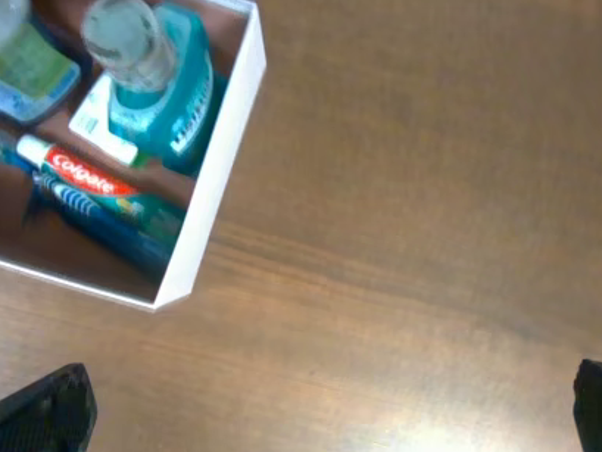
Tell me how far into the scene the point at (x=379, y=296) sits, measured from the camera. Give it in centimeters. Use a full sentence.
The point at (x=379, y=296) sits 37.5 centimeters from the camera.
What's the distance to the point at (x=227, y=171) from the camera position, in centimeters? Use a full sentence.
The camera is separated from the point at (x=227, y=171) by 36.4 centimeters.
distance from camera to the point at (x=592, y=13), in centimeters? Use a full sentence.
In this image, the depth of the point at (x=592, y=13) is roughly 38.7 centimeters.
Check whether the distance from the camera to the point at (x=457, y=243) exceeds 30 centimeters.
Yes.
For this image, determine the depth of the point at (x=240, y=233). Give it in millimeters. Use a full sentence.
Seen from the camera, the point at (x=240, y=233) lies at a depth of 376 millimeters.
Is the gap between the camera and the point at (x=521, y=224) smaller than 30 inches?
Yes.
